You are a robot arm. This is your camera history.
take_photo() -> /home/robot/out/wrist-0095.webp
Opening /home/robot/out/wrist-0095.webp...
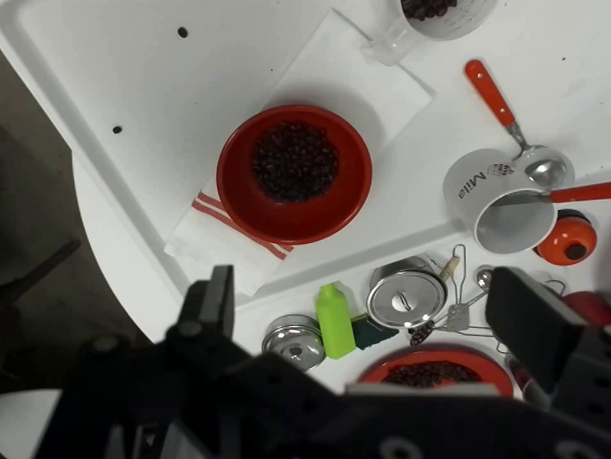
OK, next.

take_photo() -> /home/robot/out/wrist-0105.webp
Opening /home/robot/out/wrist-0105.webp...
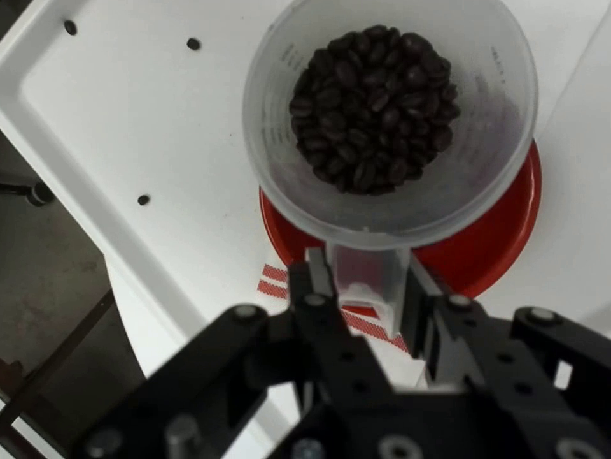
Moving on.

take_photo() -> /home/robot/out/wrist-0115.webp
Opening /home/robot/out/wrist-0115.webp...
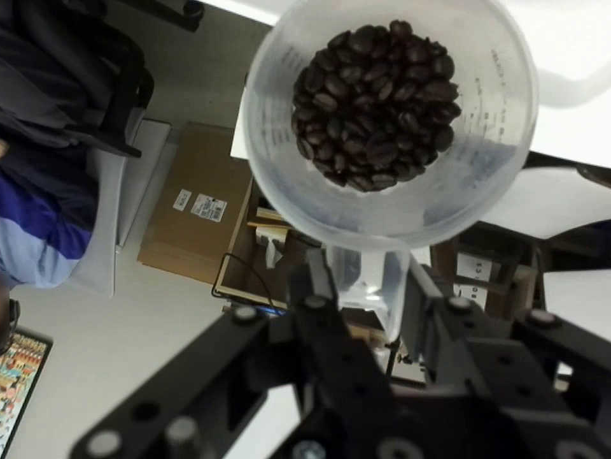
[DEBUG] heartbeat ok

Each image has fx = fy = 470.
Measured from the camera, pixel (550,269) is 159 centimetres away.
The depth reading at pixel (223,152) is 207 centimetres.
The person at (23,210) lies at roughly 123 centimetres from the camera.
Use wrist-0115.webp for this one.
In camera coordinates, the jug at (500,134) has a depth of 15 centimetres.
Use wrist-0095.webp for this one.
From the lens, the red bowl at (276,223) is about 54 centimetres away.
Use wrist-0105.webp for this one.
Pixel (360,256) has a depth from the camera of 16 centimetres.
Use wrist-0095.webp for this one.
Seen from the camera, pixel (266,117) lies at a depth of 46 centimetres.
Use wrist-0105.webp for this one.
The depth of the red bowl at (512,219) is 28 centimetres.
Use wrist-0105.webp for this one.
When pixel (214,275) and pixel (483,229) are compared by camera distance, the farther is pixel (214,275).
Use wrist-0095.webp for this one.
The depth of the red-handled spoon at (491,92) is 50 centimetres.
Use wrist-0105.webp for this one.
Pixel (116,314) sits 121 centimetres from the camera.
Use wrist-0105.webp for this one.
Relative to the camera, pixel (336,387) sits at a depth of 9 centimetres.
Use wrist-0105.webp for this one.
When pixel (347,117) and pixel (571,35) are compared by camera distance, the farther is pixel (571,35).
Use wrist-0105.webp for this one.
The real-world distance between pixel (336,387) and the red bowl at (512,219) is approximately 22 centimetres.
